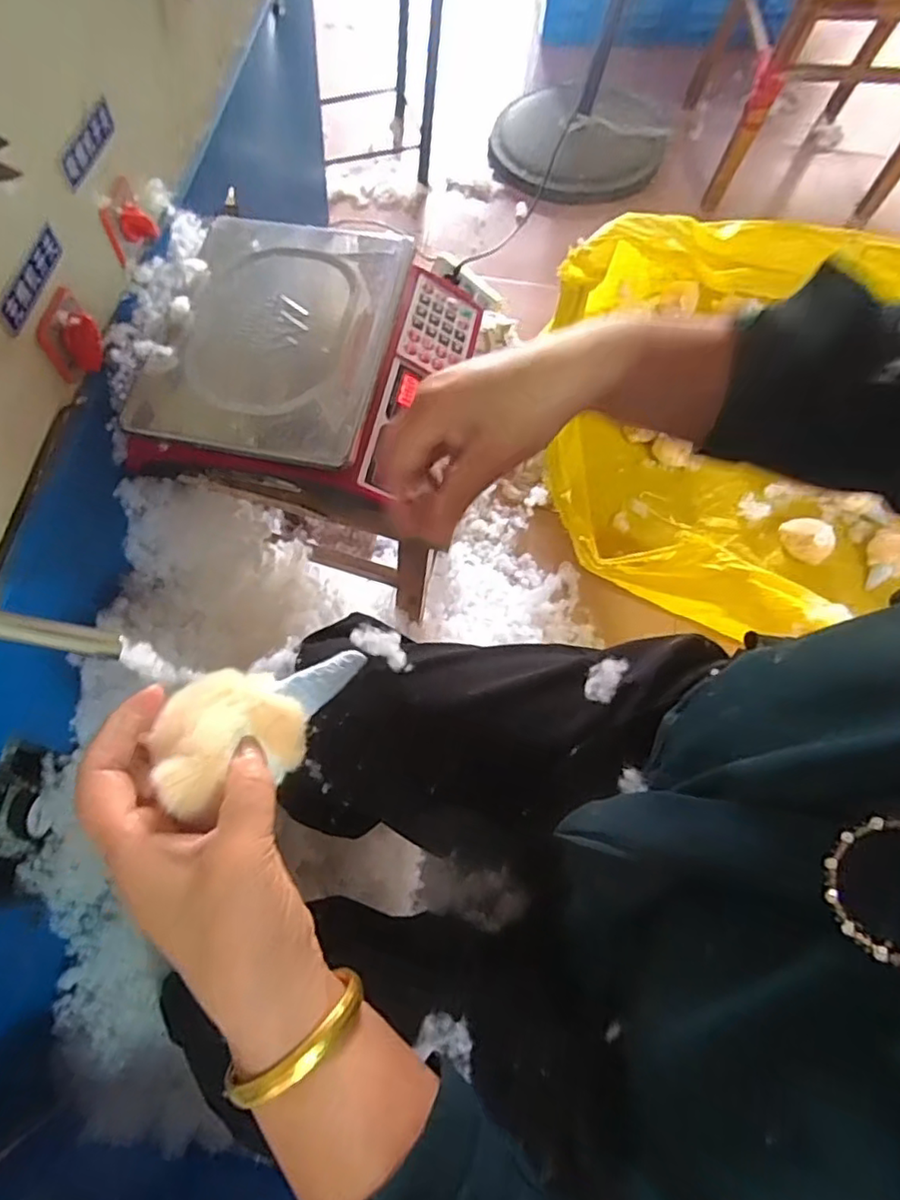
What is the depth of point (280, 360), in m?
0.579
